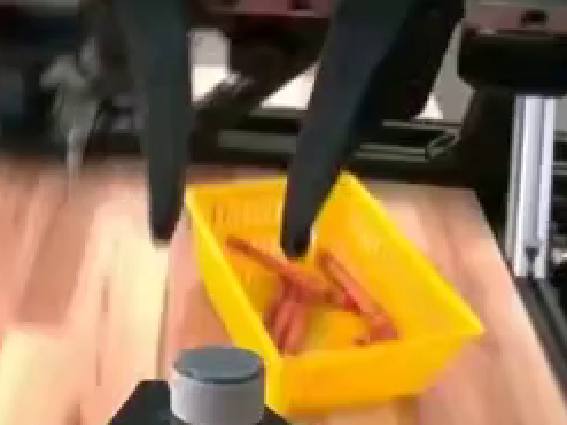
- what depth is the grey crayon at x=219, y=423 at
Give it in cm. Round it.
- About 7cm.
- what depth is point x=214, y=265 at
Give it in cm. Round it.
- About 42cm.
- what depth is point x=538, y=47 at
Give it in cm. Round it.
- About 23cm.
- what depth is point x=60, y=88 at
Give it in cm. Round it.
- About 59cm.
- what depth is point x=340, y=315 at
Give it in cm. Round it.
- About 46cm.
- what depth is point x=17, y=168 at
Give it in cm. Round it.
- About 56cm.
